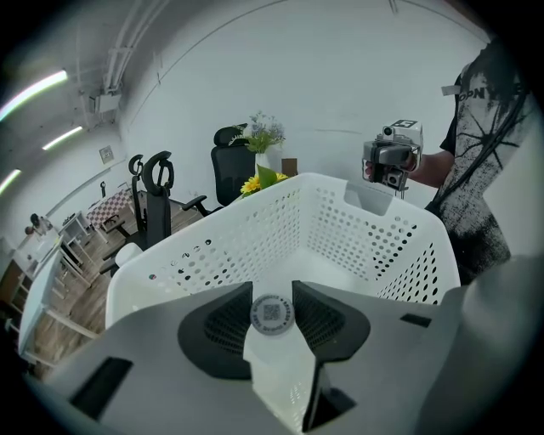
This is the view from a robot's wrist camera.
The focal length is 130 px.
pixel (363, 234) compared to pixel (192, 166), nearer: pixel (363, 234)
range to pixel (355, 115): 59.3 cm
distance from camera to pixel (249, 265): 22.9 cm
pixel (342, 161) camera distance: 80.2 cm
